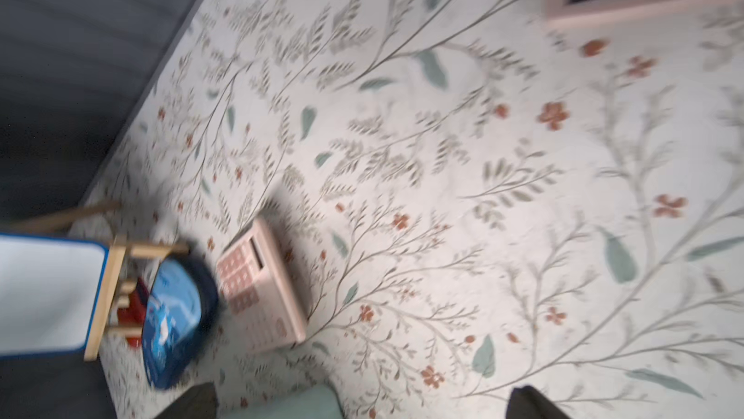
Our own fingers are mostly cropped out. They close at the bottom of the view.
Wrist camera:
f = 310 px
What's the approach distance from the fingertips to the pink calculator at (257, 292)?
21.2 cm

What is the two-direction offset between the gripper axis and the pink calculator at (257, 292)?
left by 12.1 cm; down by 12.8 cm

